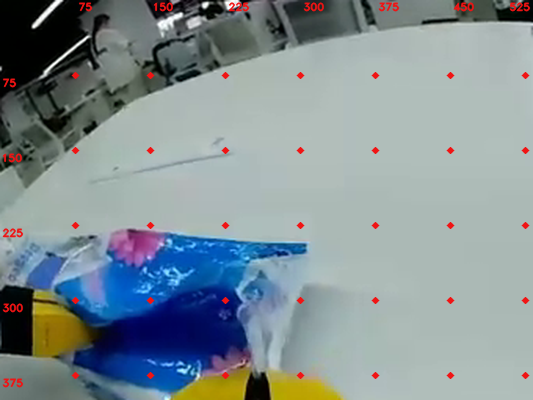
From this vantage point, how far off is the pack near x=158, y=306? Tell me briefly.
5.9 inches.

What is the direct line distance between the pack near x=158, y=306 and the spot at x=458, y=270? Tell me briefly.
Just about 6.2 inches.

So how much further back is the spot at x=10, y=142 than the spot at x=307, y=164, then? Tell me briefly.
157.3 inches.

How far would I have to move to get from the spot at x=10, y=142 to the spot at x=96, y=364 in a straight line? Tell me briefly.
Just about 236.3 inches.

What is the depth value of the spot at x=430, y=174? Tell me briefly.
8.8 inches, roughly.

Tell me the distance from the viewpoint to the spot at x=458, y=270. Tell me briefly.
6.0 inches.

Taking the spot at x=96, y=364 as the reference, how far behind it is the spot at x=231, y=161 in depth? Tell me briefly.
Approximately 8.1 inches.

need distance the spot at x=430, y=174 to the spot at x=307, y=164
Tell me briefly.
Looks like 4.3 inches.

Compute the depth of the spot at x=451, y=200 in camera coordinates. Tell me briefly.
Around 7.7 inches.

